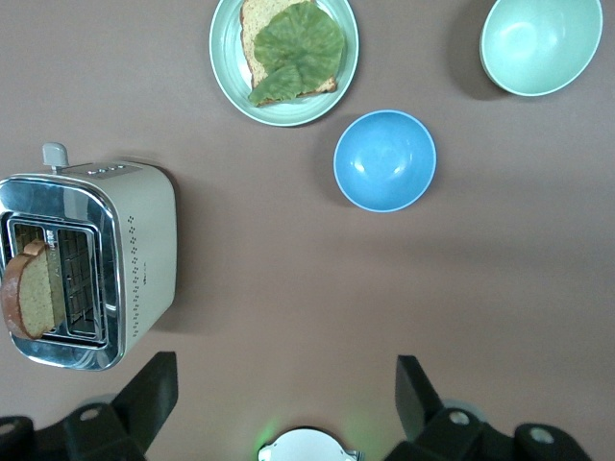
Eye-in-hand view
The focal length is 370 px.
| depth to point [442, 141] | 21.0 inches. |
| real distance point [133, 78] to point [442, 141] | 18.0 inches. |
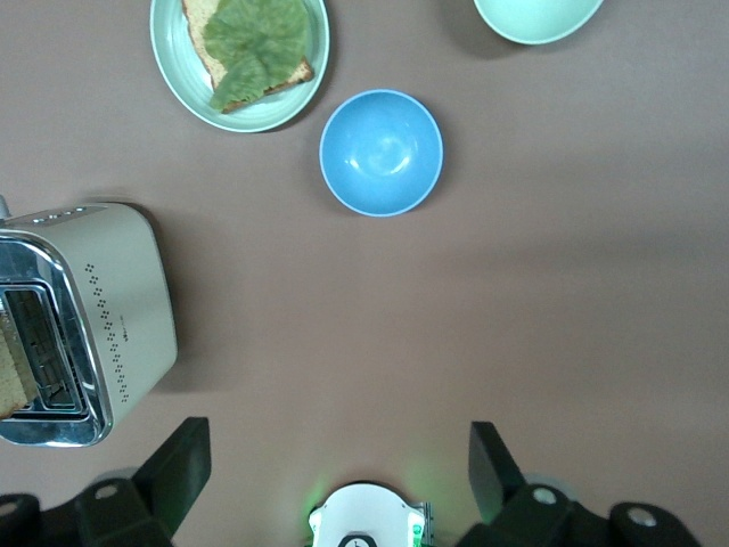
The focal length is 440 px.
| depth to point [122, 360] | 19.6 inches. |
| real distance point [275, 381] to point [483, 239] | 14.2 inches. |
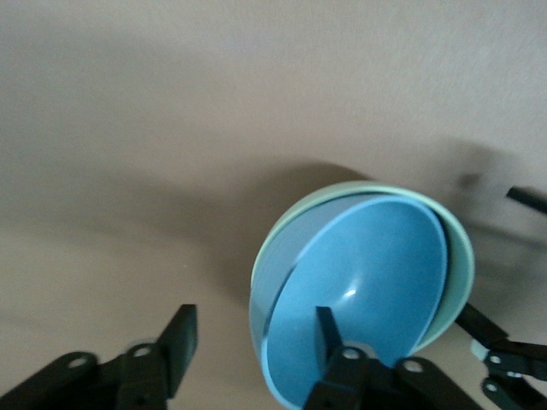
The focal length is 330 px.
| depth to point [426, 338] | 8.3 inches. |
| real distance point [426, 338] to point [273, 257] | 4.8 inches. |
